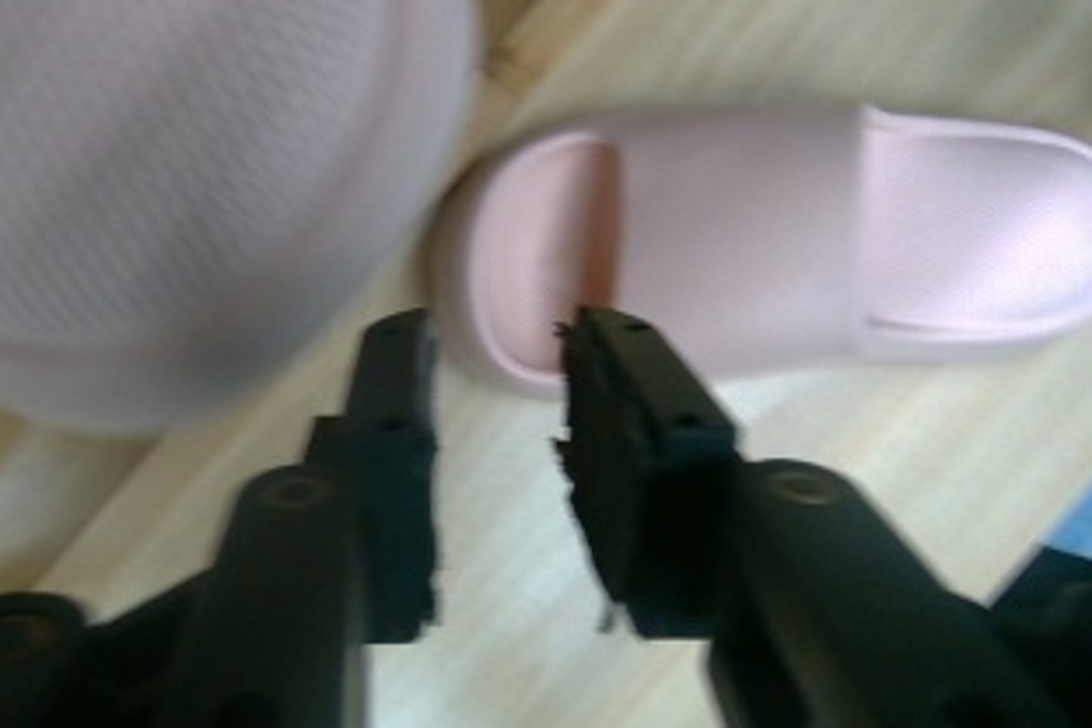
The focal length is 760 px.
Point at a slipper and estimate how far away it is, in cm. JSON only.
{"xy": [810, 236], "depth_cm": 23.6}
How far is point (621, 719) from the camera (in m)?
0.309
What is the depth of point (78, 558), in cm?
29.3
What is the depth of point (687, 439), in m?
0.081
